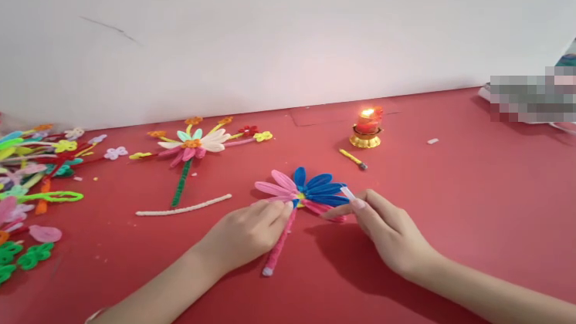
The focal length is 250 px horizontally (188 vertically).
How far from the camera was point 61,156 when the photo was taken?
47.4cm

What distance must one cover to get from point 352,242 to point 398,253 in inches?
3.06

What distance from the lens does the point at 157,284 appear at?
0.856 feet

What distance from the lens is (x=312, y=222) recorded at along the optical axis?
348 mm

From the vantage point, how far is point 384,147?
44.8cm

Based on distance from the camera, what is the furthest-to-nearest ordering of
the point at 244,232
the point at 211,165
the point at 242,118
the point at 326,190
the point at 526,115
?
1. the point at 526,115
2. the point at 242,118
3. the point at 211,165
4. the point at 326,190
5. the point at 244,232

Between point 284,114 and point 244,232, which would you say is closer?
point 244,232

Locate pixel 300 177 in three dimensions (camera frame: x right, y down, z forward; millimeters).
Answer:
(19, 31, 404)

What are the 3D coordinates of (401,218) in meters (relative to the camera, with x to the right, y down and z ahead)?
(0.113, 0.073, 0.267)

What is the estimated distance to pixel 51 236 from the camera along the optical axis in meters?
0.365

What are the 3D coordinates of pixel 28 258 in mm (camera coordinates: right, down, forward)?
(-347, 170, 339)

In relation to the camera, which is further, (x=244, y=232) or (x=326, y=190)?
(x=326, y=190)

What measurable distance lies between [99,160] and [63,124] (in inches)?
8.50

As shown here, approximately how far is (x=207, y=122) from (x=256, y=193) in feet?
0.928

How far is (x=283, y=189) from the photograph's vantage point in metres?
0.377

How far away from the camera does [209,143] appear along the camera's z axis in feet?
1.565

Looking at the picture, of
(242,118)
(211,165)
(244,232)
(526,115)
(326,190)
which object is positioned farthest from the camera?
(526,115)

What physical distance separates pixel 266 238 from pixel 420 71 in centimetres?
57.7

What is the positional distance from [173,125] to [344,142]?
0.384 meters

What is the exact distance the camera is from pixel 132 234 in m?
0.361

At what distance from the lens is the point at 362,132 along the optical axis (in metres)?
0.432

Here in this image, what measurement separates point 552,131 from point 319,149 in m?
0.400
